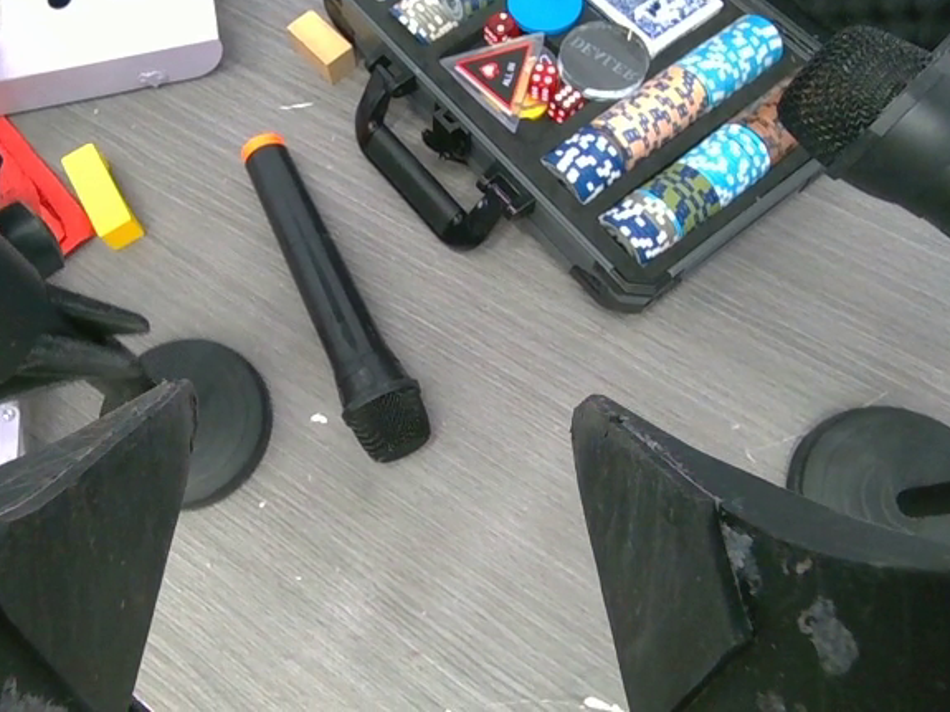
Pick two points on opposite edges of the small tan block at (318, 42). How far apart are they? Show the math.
Real span ≈ 5.7 cm
Endpoints: (295, 19), (349, 73)
Span in the image = √((349 − 295)² + (73 − 19)²) = 76 px
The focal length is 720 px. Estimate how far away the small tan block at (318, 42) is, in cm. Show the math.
Depth = focal length × real span / span in the image = 720 × 5.7 / 76 = 54.0 cm
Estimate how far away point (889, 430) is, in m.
0.41
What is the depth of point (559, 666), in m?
0.40
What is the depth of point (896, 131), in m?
0.23
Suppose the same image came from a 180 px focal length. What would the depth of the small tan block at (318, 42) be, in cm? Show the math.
Depth = focal length × real span / span in the image = 180 × 5.7 / 76 = 13.5 cm
